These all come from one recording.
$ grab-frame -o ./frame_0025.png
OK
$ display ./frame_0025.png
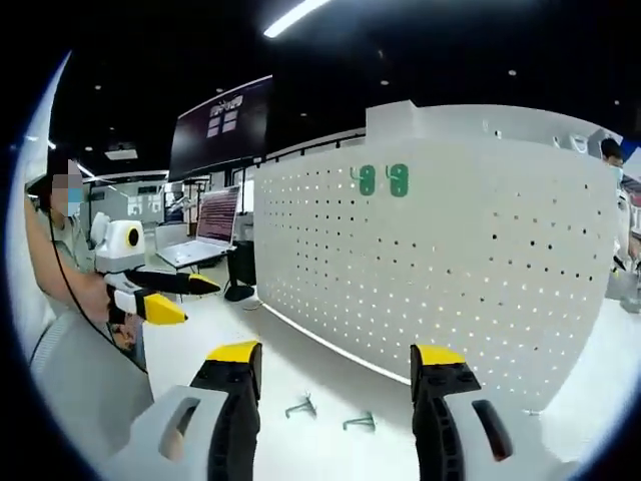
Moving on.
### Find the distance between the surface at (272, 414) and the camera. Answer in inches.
8.7 in.

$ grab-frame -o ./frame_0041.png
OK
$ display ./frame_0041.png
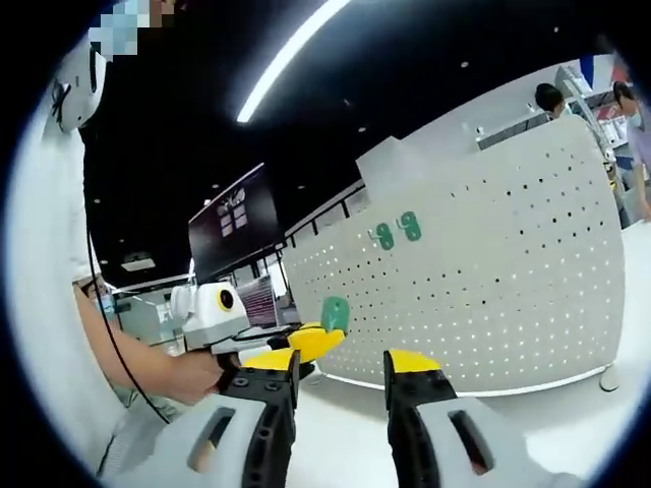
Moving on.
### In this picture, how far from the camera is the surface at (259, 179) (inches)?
30.1 in.

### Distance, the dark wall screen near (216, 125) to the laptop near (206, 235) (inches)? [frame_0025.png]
18.9 in.

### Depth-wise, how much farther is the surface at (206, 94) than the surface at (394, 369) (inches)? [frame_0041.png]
51.1 in.

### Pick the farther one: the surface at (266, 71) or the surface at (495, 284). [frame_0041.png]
The surface at (266, 71).

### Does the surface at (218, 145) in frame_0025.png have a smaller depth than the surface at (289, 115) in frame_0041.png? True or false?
True.

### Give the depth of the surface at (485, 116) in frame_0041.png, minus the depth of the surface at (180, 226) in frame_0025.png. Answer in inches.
-64.4 in.

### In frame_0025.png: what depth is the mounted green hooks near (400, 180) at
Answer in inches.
10.4 in.

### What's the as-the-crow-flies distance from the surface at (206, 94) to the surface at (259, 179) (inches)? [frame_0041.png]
66.0 in.

